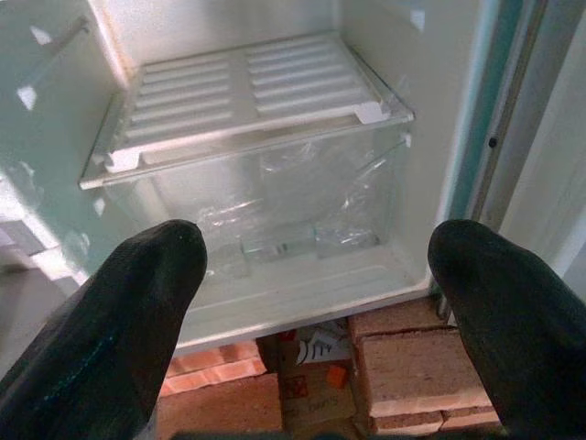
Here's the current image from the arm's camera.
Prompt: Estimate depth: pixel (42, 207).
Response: 32.7 centimetres

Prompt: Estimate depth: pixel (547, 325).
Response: 6.1 centimetres

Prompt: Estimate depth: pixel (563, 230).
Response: 25.8 centimetres

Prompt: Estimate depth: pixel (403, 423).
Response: 50.7 centimetres

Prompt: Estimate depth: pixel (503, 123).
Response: 30.3 centimetres

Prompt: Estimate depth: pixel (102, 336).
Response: 5.8 centimetres

